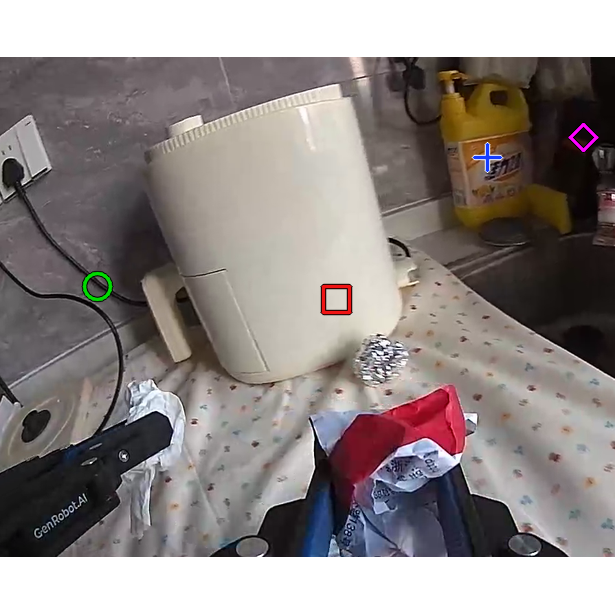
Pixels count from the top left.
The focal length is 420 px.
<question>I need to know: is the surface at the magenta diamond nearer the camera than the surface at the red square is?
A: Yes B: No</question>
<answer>B</answer>
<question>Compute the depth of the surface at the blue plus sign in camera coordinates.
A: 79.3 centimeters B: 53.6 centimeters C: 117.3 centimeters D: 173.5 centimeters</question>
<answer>B</answer>
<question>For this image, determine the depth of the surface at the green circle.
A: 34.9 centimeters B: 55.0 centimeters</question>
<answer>B</answer>
